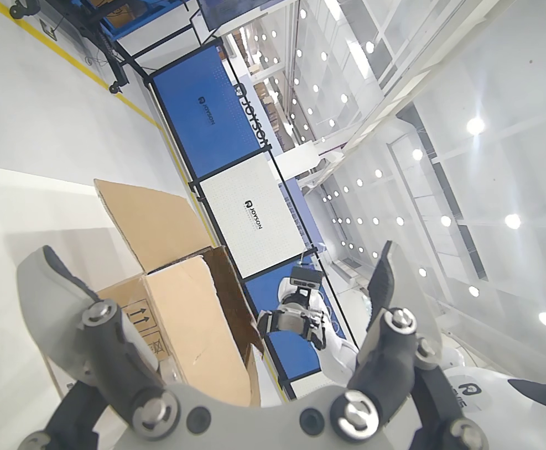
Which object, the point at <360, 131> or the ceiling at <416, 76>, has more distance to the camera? point at <360, 131>
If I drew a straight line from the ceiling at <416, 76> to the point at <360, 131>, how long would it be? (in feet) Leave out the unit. 4.9
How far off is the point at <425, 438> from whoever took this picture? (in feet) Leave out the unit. 0.2
